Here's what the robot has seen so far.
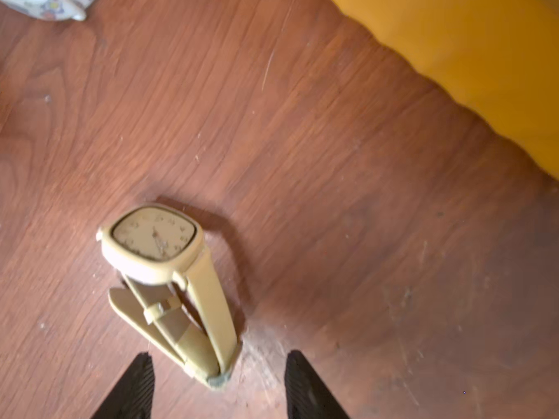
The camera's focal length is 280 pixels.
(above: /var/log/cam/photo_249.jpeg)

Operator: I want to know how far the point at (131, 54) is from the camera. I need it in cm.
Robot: 10.3 cm.
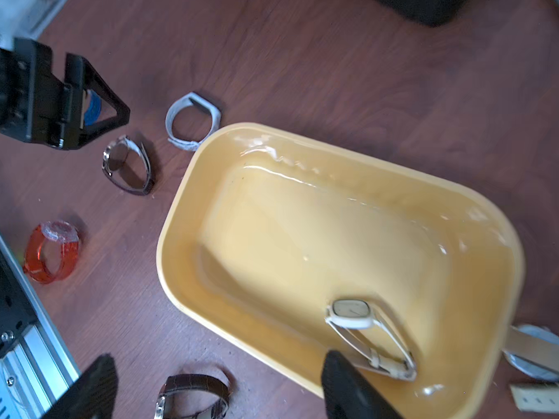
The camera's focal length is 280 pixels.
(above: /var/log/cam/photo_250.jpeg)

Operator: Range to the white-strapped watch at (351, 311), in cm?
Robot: 26.0 cm.
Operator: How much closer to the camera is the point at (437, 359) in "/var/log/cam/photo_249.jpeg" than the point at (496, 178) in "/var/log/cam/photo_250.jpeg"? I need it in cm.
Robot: 16.4 cm.
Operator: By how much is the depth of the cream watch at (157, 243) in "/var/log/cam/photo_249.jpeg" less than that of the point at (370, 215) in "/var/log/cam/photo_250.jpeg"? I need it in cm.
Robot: 18.8 cm.
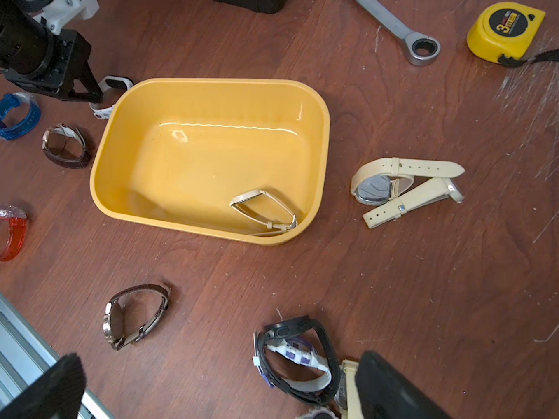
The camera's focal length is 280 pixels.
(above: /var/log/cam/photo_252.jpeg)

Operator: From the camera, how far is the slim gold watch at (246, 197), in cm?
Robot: 31.1 cm.
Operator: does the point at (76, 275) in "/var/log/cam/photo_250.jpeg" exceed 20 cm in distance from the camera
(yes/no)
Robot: Yes.
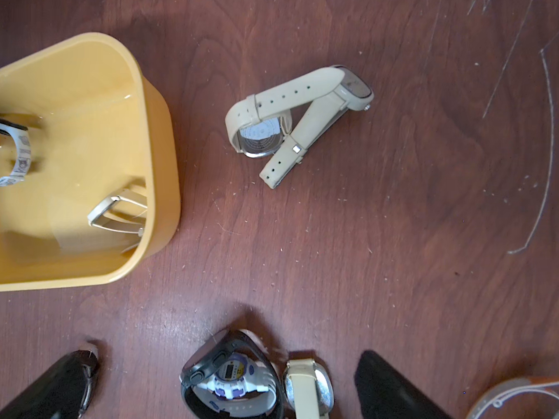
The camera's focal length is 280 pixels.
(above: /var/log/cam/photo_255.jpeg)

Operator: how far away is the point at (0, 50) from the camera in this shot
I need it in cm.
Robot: 24.9 cm.
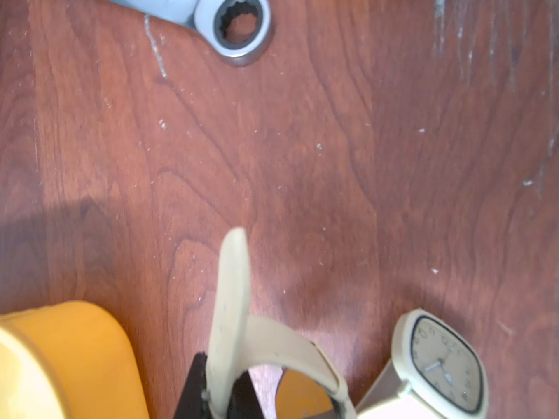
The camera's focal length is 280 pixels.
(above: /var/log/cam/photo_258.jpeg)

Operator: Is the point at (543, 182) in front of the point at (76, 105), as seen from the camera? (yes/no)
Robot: Yes.
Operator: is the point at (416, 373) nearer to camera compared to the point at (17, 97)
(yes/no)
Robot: Yes.
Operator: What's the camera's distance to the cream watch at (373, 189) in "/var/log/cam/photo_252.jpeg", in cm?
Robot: 30.7 cm.
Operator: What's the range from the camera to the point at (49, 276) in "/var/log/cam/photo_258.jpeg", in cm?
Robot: 16.5 cm.
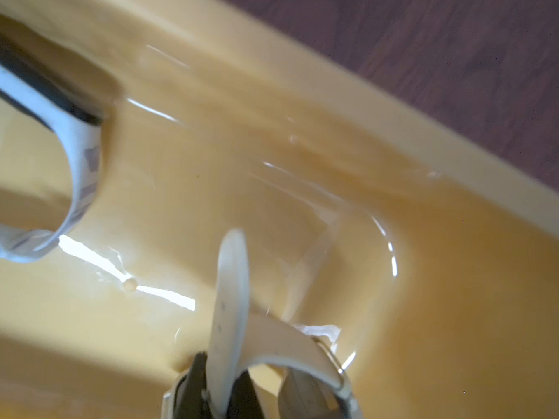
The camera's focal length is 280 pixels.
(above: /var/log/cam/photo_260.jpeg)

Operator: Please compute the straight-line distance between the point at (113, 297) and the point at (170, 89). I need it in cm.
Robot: 8.2 cm.
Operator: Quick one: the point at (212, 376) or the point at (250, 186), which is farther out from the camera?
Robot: The point at (250, 186).
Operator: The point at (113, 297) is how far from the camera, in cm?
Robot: 10.6 cm.
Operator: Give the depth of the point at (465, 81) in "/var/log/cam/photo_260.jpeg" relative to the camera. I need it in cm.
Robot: 12.0 cm.
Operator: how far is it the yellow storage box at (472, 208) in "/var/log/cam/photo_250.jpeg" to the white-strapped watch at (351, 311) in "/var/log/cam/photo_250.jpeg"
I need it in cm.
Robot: 11.6 cm.
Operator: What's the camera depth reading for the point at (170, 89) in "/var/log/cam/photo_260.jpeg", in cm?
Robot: 8.8 cm.
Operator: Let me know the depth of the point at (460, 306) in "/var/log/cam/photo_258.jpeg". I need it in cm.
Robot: 14.0 cm.
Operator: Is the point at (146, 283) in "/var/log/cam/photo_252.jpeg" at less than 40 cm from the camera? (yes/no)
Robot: Yes.
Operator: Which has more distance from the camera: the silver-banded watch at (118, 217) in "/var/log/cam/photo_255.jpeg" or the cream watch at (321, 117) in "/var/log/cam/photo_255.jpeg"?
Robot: The silver-banded watch.
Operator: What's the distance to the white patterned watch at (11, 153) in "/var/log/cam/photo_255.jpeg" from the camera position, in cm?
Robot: 23.6 cm.
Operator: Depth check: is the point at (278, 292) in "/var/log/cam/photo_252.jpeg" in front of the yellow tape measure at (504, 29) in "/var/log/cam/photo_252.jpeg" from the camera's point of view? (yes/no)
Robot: Yes.
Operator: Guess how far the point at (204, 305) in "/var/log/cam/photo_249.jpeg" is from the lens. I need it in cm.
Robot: 10.0 cm.
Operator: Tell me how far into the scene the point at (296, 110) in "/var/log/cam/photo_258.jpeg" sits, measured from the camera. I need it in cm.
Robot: 14.5 cm.
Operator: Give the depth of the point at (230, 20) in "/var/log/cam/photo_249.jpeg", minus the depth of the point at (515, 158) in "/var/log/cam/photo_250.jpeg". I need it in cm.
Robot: -18.4 cm.
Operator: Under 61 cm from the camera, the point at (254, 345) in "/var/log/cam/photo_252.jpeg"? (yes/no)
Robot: Yes.
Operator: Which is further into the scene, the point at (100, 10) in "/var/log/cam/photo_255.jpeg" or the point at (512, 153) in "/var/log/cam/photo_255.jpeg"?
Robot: The point at (100, 10) in "/var/log/cam/photo_255.jpeg".
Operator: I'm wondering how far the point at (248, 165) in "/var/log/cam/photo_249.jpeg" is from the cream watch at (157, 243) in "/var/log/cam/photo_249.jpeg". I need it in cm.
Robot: 4.5 cm.
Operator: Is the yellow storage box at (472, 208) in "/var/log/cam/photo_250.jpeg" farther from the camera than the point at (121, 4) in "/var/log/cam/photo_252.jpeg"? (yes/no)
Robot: No.
